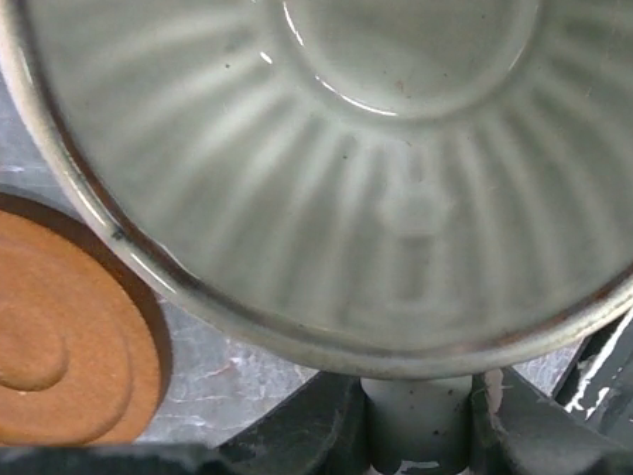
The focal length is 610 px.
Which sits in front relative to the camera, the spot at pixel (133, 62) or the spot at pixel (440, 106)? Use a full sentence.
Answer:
Of the spot at pixel (133, 62) and the spot at pixel (440, 106), the lower depth value goes to the spot at pixel (133, 62).
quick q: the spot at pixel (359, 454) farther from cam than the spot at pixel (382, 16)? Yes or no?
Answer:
no
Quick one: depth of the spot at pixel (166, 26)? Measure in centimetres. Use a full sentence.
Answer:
In camera coordinates, the spot at pixel (166, 26) has a depth of 11.6cm.
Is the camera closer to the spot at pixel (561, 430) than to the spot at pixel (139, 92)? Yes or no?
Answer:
yes
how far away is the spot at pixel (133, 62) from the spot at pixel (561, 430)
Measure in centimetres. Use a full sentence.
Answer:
The distance from the spot at pixel (561, 430) to the spot at pixel (133, 62) is 8.9cm.
